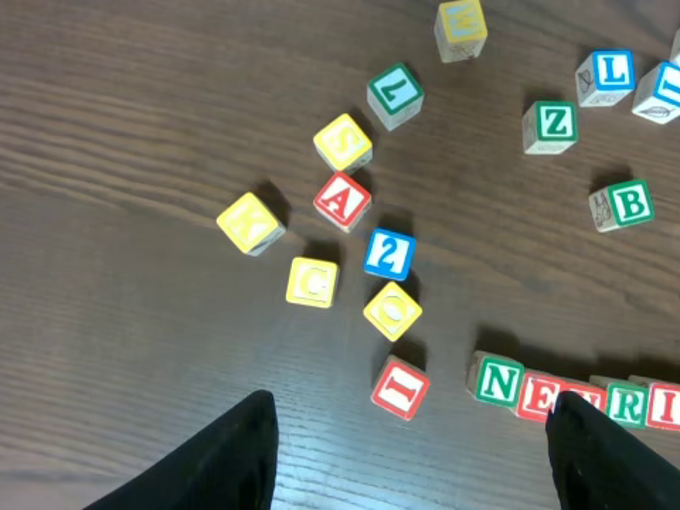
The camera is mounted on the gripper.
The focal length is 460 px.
Is the green-framed cube at pixel <550, 118> in the direction the gripper goes when it moves right in the camera image? Answer: Yes.
Facing the camera, which way do I nudge the yellow-faced block at pixel <393, 312> so it gets nearer the green-framed cube at pixel <550, 118>, my right or left? Answer: Left.
